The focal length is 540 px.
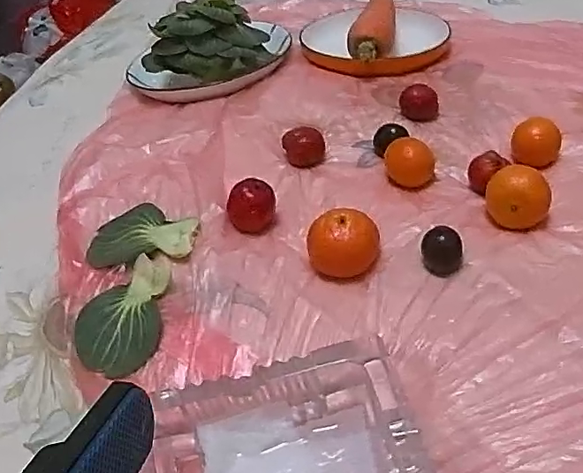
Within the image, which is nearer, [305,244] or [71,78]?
[305,244]

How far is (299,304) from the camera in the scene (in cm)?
32.6

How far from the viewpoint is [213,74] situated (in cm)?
54.3

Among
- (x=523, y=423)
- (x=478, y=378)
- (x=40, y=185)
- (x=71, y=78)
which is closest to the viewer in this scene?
(x=523, y=423)

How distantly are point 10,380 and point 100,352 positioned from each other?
0.070 meters

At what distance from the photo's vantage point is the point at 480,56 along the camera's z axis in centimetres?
54.2

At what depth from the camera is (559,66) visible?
502 millimetres

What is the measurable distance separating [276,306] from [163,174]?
0.167m

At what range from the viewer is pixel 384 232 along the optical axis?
35.9cm

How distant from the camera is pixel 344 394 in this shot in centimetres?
26.7

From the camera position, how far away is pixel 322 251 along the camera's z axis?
13.05 inches

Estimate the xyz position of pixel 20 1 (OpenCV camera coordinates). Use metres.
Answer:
(-1.120, -0.918, 1.841)

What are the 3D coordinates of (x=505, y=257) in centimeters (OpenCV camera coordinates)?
(13.3, 1.3, 32.0)

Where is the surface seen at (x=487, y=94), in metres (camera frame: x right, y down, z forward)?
(0.181, -0.134, 0.474)

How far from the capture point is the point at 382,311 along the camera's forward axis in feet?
1.017

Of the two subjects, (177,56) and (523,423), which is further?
(177,56)

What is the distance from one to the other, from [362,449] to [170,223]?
0.211 metres

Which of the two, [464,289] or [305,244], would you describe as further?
[305,244]

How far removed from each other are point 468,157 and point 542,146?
0.060 meters

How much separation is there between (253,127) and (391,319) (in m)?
0.235

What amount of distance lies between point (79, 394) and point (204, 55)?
35.6 centimetres

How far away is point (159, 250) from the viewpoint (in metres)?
0.370

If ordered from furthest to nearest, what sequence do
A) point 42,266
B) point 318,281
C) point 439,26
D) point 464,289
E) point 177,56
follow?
point 439,26
point 177,56
point 42,266
point 318,281
point 464,289
